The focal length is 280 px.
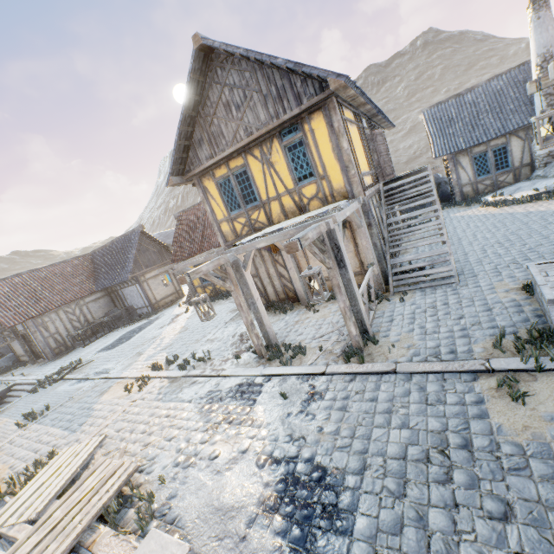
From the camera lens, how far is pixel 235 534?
11.4 ft

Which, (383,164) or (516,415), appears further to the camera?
(383,164)

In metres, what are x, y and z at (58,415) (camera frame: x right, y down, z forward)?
(-7.13, 4.53, 9.03)

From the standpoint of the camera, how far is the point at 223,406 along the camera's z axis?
6.16 metres

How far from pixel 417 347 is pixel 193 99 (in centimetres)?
976

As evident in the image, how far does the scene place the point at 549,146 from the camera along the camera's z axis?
15.0ft

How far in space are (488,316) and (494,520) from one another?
405cm

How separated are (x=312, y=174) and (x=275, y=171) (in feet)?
4.28

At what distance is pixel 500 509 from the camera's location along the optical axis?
2.77 metres

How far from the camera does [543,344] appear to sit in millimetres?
4406

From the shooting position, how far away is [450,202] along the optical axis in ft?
56.3

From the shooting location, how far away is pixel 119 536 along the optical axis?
12.7ft

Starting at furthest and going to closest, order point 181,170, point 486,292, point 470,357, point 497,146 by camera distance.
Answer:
point 497,146 → point 181,170 → point 486,292 → point 470,357

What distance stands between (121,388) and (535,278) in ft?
37.2

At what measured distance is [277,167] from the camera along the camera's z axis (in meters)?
9.23

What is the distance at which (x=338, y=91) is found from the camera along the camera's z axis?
7309mm

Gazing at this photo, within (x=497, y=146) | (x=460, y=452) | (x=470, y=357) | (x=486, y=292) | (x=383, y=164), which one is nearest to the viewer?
(x=460, y=452)

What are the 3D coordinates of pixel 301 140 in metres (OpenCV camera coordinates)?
(0.76, -4.23, 8.59)

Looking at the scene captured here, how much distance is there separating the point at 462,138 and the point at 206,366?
58.3 feet

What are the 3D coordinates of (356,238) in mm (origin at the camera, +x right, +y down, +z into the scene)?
(2569, -1249, 8984)

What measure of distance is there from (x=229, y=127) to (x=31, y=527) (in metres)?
10.5

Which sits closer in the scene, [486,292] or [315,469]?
[315,469]

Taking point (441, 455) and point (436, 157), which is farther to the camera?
point (436, 157)
